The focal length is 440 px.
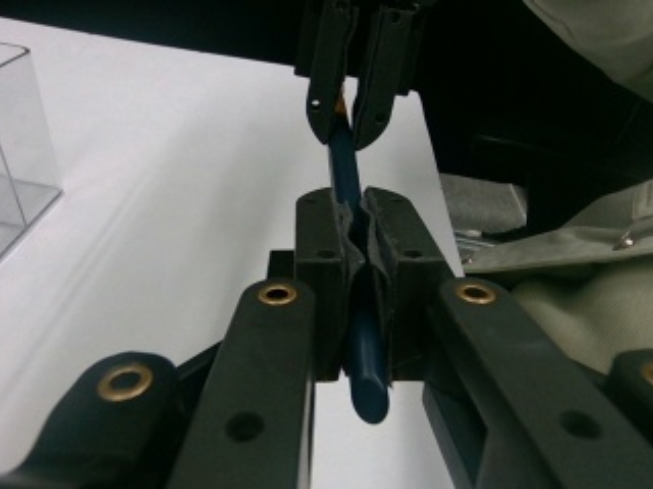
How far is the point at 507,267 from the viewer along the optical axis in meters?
0.327

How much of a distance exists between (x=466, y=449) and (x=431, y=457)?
13.4cm

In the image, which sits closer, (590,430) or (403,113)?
(590,430)

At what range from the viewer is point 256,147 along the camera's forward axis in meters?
0.352

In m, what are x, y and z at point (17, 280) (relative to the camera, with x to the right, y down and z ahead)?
(-0.155, 0.018, 0.217)

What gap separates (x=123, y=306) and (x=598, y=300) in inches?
10.82

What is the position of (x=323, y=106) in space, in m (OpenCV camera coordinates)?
(-0.001, -0.041, 0.130)

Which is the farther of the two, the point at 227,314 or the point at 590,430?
the point at 227,314

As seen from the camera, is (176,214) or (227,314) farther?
(176,214)

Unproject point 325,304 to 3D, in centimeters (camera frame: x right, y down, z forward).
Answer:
(0.0, 1.0, 7.7)

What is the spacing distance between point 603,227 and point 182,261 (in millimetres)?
275

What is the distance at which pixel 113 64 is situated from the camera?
0.433m

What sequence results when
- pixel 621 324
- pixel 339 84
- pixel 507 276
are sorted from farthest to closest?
pixel 507 276 > pixel 621 324 > pixel 339 84

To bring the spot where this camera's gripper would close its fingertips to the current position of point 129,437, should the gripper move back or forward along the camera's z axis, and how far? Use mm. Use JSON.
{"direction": "back", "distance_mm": 62}

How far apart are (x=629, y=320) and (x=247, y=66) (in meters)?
0.421

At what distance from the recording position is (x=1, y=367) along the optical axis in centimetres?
18.1

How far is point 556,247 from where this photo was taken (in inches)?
12.30

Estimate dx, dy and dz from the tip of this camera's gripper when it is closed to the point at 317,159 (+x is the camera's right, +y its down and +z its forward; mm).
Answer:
(-10, -63, 245)

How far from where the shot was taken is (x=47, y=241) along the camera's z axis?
0.240 metres

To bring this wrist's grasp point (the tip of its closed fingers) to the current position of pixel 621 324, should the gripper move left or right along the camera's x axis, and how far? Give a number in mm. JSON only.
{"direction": "right", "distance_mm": 165}

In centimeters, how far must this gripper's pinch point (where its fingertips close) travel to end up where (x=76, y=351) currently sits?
15.1

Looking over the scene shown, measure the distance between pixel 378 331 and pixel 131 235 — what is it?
213mm

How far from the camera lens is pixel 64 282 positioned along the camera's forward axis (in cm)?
22.0

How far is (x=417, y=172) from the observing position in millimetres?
360

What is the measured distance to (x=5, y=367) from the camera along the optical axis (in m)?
0.182

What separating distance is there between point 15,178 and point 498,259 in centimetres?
31.8

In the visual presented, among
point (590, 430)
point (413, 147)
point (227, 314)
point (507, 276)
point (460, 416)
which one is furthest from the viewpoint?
point (413, 147)
